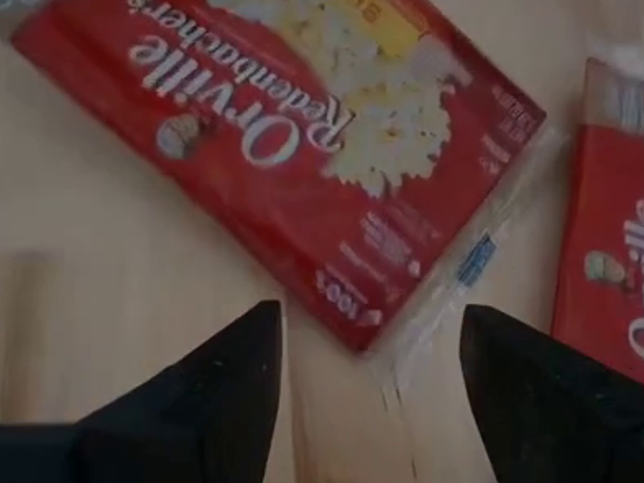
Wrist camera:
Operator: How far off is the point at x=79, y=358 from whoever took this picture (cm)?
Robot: About 14.8 cm.
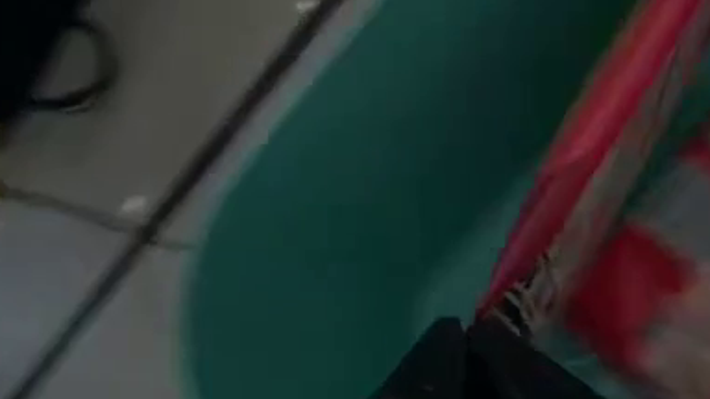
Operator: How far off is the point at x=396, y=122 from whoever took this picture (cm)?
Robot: About 17.5 cm.
